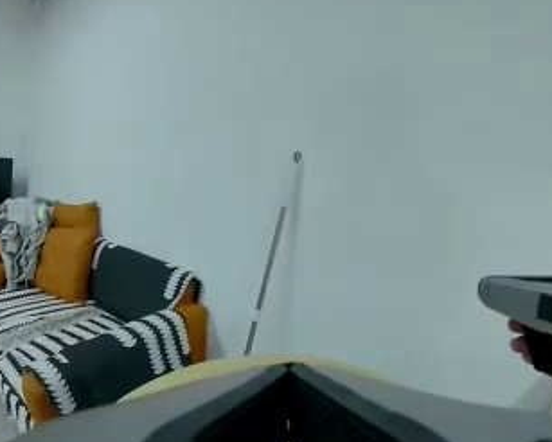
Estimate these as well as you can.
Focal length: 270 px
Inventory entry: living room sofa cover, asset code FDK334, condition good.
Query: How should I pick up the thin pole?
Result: Grip it firmly near the middle.
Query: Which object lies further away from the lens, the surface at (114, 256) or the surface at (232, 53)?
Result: The surface at (114, 256)
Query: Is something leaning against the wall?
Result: Yes, a thin pole is leaning against it.
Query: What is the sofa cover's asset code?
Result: FDK334
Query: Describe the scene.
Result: An orange sofa draped with black-and-white patterned covers sits on the left of a room with a plain pale wall. A thin pole leans against the wall near the middle. At the right edge, a hand holds a grey and black object.
